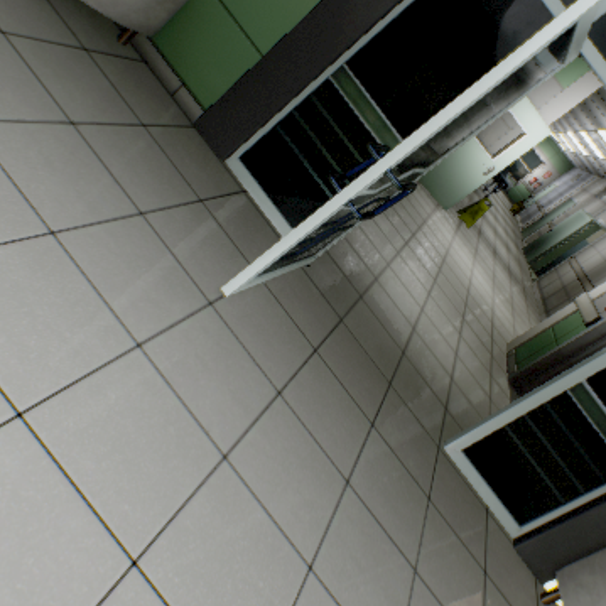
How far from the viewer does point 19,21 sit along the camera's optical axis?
2587 mm

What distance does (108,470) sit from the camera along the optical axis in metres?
1.70

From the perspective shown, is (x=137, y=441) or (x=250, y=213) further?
(x=250, y=213)

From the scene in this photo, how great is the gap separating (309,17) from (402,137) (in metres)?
0.86

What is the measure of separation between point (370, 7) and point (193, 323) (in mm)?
1944

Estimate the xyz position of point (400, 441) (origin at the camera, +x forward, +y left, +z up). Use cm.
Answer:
(309, -57, -76)

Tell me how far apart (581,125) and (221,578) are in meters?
14.9

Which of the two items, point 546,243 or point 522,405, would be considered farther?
point 546,243

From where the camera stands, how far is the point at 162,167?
9.23 ft

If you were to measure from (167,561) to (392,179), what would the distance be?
1515mm

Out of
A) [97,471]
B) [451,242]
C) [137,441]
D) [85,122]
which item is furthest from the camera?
[451,242]

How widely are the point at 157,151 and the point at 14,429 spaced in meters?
1.72

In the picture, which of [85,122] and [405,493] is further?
[405,493]

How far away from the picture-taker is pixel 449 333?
4958 mm

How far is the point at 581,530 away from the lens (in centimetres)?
323

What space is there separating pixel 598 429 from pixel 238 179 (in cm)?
265

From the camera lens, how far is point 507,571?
318 centimetres

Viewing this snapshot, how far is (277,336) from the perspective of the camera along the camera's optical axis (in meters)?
2.74

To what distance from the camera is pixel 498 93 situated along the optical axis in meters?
2.27

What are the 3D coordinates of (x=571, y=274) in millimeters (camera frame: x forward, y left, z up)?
(10929, -5785, 624)

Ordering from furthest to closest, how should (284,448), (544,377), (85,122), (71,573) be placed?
(544,377)
(85,122)
(284,448)
(71,573)

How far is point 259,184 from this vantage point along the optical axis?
338 cm

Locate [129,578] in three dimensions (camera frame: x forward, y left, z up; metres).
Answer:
(1.58, 0.43, -0.70)
